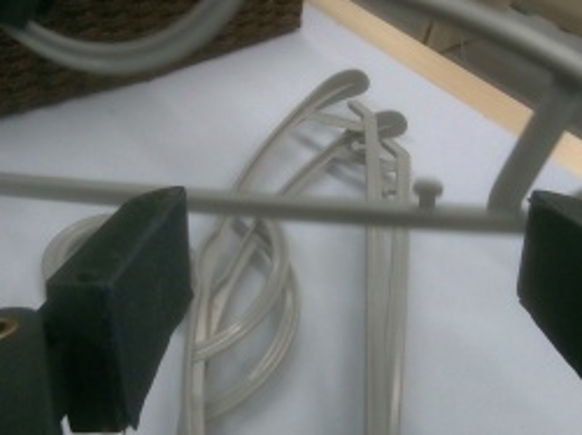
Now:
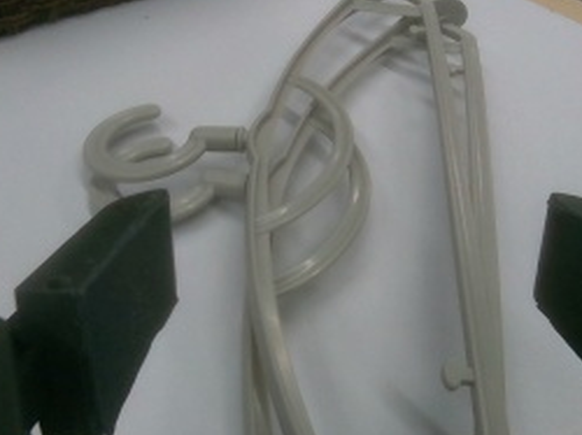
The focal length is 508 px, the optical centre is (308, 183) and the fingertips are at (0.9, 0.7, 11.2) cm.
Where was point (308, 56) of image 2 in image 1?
[261, 162]
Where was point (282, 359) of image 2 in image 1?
out of view
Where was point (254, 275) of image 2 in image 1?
[187, 403]
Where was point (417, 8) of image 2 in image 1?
[361, 121]
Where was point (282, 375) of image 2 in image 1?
out of view
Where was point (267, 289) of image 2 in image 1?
[197, 414]
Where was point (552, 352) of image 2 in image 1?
out of view
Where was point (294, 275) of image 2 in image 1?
[226, 398]
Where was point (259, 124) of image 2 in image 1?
[206, 243]
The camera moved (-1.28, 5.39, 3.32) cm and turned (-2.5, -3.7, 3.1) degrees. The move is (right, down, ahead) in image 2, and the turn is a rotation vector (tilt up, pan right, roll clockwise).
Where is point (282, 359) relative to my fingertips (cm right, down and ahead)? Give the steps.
In image 1: out of view, so can't triangulate
Depth by eye: about 17.3 cm
Right of the camera = (x - centre x) * depth / focal length = (282 - 308) * 17.3 / 508 = -0.9 cm
Down from the camera = (y - centre y) * depth / focal length = (359 - 183) * 17.3 / 508 = 6.0 cm
From the fingertips = (right, down, depth) - fingertips = (-0.9, 6.0, 17.3) - (0.9, 0.7, 11.2) = (-1.8, 5.3, 6.1) cm
Between the fingers? no
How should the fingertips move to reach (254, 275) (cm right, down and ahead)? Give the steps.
In image 1: (187, 403)
Lens distortion: small
With the camera's turn undone = (187, 403) rotated by (2.5, 3.7, -3.1) degrees = (234, 380)
Parallax in y = 380 - 275 = 105 px
Pixels from centre = 380 - 183 = 197 px
Depth = (focal length * move down - pixels from centre * move ahead) / parallax = (508 * 5.39 - 197 * 3.32) / 105 = (2738.12 - 654.04) / 105 = 2084.08 / 105 = 19.8 cm
Right of the camera = (x - centre x) * depth / focal length = (254 - 308) * 19.8 / 508 = -2.1 cm
Down from the camera = (y - centre y) * depth / focal length = (275 - 183) * 19.8 / 508 = 3.6 cm
From the fingertips = (right, down, depth) - fingertips = (-2.1, 3.6, 19.8) - (0.9, 0.7, 11.2) = (-3.0, 2.9, 8.6) cm
Between the fingers? no
